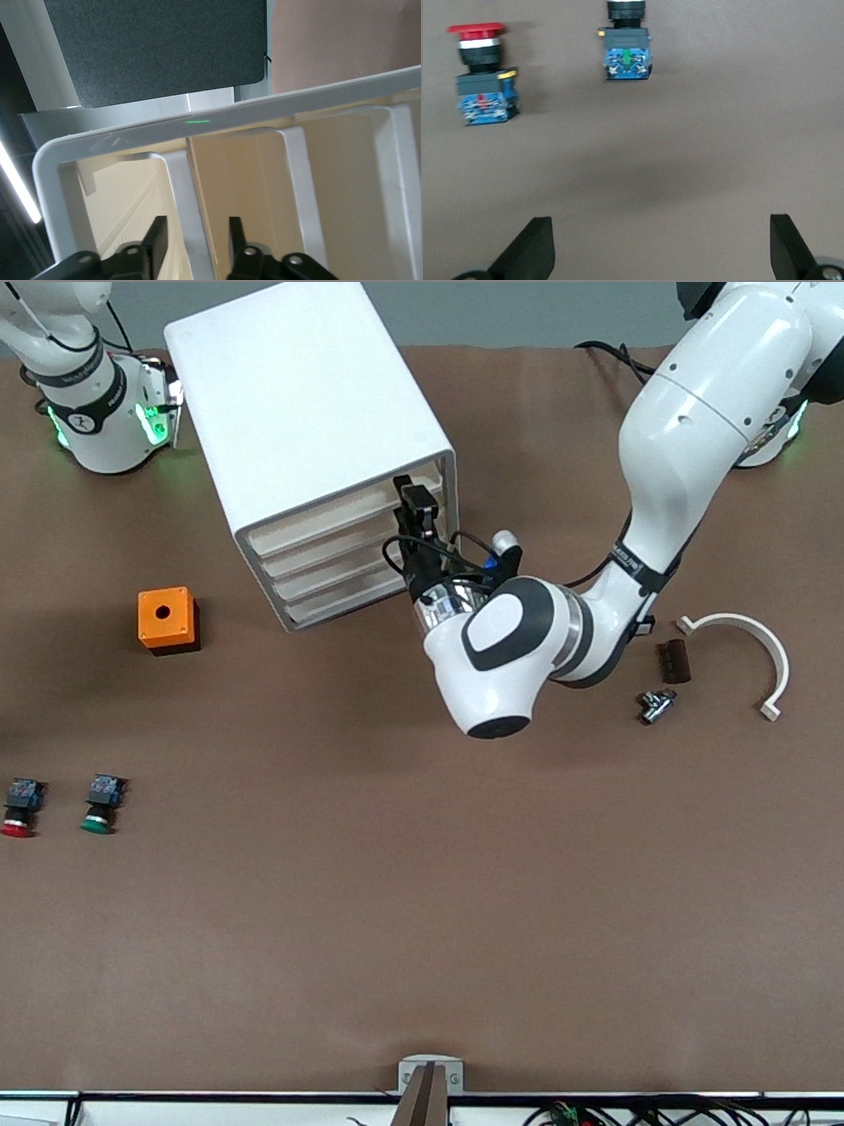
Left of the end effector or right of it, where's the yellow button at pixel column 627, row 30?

left

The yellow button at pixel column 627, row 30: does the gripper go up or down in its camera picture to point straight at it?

up

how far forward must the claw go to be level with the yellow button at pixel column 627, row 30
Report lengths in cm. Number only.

13.5

